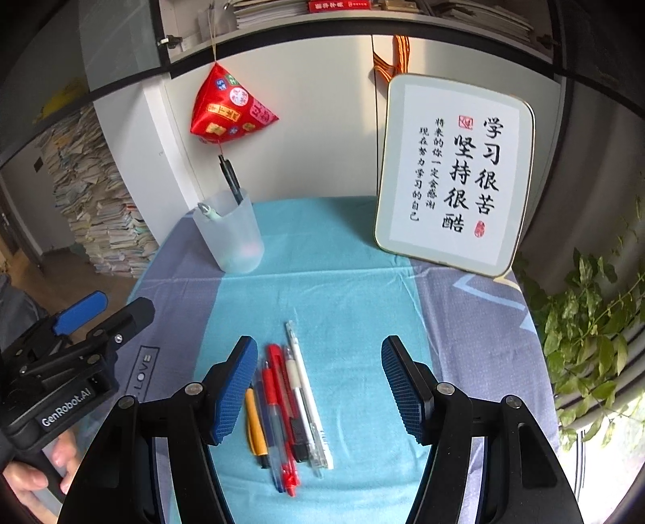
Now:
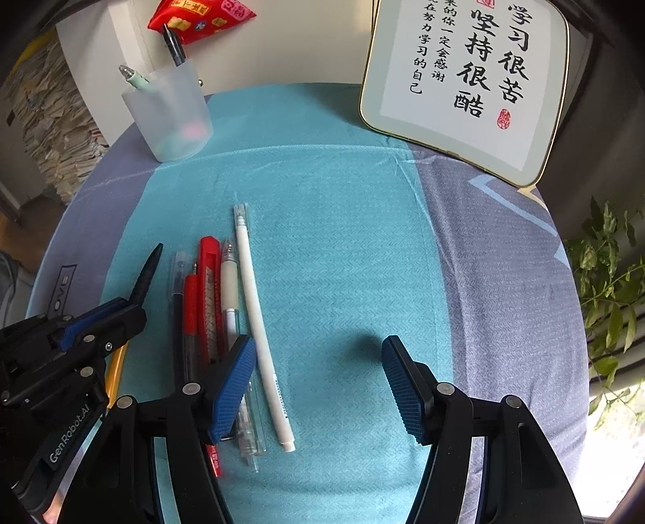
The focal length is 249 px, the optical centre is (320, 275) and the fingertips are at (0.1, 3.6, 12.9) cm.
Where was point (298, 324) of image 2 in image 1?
[345, 393]
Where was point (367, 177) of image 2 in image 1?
[382, 295]
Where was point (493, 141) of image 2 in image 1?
[472, 248]
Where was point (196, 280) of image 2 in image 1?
[271, 371]
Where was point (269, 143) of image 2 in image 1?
[312, 266]
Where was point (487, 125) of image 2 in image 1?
[467, 237]
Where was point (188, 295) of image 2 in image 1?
[267, 380]
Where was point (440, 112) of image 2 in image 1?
[432, 233]
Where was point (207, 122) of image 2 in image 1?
[259, 241]
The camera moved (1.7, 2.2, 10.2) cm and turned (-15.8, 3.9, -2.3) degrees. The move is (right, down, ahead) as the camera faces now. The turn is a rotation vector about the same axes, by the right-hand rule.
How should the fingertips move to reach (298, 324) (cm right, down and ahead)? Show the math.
Same point in image 1: (345, 393)
Lens distortion: too large to triangulate
Depth by eye ≈ 13.1 cm
Right of the camera = (x - centre x) * depth / focal length = (298 - 320) * 13.1 / 249 = -1.2 cm
Down from the camera = (y - centre y) * depth / focal length = (324 - 275) * 13.1 / 249 = 2.6 cm
From the fingertips = (right, down, depth) - fingertips = (-1.2, 2.6, 13.1) - (0.1, 3.6, 12.9) = (-1.3, -1.0, 0.2) cm
Between the fingers? yes
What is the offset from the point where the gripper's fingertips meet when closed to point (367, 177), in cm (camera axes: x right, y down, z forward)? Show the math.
Same point in image 1: (382, 295)
Lens distortion: too large to triangulate
Depth by eye ≈ 17.7 cm
Right of the camera ≈ 3.6 cm
Down from the camera ≈ -7.4 cm
From the fingertips = (right, down, depth) - fingertips = (3.6, -7.4, 17.7) - (0.1, 3.6, 12.9) = (3.5, -11.0, 4.8) cm
Between the fingers? no
